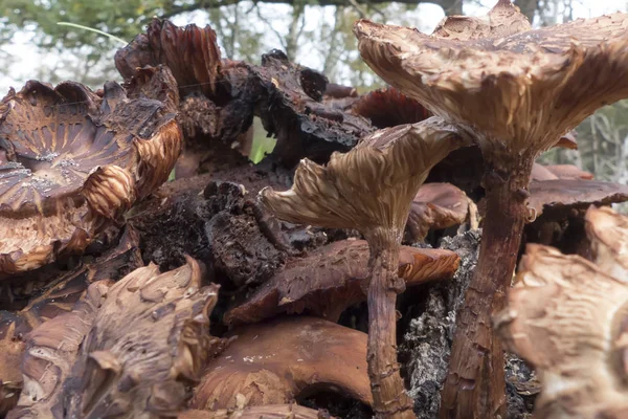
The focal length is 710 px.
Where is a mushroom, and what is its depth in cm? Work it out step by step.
Pixel: (334, 282)
Edge pixels: (223, 317), (453, 252)
Apparent size = sqrt((453 - 223)^2 + (317 - 252)^2) = 239 px
Physical size: about 7.0 cm
Distance from the camera = focal length * physical size / apparent size = 710 * 7.0 / 239 = 20.8 cm
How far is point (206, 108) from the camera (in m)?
0.277
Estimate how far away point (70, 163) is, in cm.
22.0
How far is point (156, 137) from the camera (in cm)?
21.5
